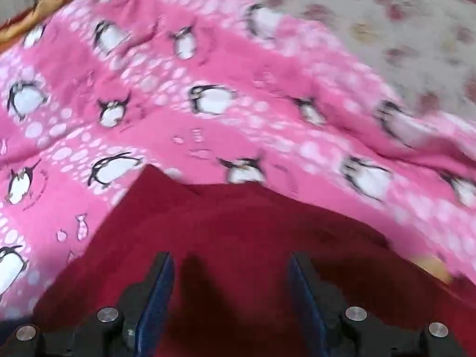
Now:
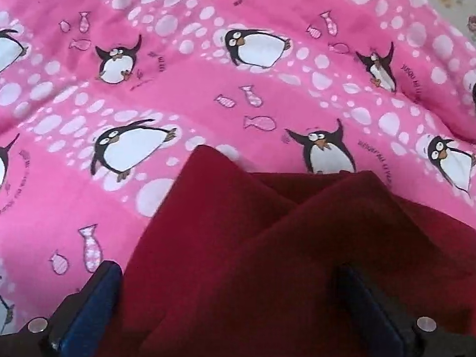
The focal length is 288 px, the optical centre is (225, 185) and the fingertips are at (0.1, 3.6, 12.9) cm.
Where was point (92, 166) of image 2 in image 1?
[89, 180]
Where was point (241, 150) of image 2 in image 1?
[183, 171]
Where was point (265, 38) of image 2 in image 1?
[218, 92]
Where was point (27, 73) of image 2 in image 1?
[47, 116]
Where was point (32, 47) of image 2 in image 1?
[51, 97]
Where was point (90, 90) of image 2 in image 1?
[92, 131]
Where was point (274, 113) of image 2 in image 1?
[212, 146]
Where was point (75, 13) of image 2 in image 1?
[83, 71]
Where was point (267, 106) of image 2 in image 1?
[208, 142]
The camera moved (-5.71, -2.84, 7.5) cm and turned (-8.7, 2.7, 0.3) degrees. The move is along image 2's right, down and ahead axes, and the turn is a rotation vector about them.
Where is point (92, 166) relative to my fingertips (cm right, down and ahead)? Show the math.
Match in image 1: (89, 180)
Lens distortion: large, but it has little effect on this depth
Corrected for the turn = (89, 180) rotated by (8.7, -2.7, -0.3) degrees = (70, 136)
Disparity in y = 136 - 166 = -30 px
Pixels from centre = 136 - 185 = -49 px
Depth = (focal length * move down - pixels from centre * move ahead) / disparity = (288 * (-2.84) - (-49) * 7.5) / (-30) = (-817.92 - (-367.5)) / (-30) = -450.42 / (-30) = 15.0 cm
Right of the camera ≈ -7.5 cm
Down from the camera ≈ -1.1 cm
Offset = (right, down, depth) - fingertips = (-7.5, -1.1, 15.0) - (0.1, 3.6, 12.9) = (-7.6, -4.7, 2.1) cm
Would closing now pinch that exact spot? no
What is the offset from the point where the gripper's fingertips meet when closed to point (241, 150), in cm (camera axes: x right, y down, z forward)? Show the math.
Match in image 1: (183, 171)
Lens distortion: small
Corrected for the turn = (183, 171) rotated by (8.7, -2.7, -0.3) degrees = (168, 126)
Disparity in x = 168 - 241 = -73 px
Pixels from centre = 168 - 225 = -57 px
Depth = (focal length * move right - pixels from centre * move ahead) / disparity = (288 * (-5.71) - (-57) * 7.5) / (-73) = (-1644.48 - (-427.5)) / (-73) = -1216.98 / (-73) = 16.7 cm
Right of the camera = (x - centre x) * depth / focal length = (241 - 225) * 16.7 / 288 = 0.9 cm
Down from the camera = (y - centre y) * depth / focal length = (150 - 185) * 16.7 / 288 = -2.0 cm
Offset = (right, down, depth) - fingertips = (0.9, -2.0, 16.7) - (0.1, 3.6, 12.9) = (0.8, -5.6, 3.8) cm
Would closing now pinch that exact spot? no
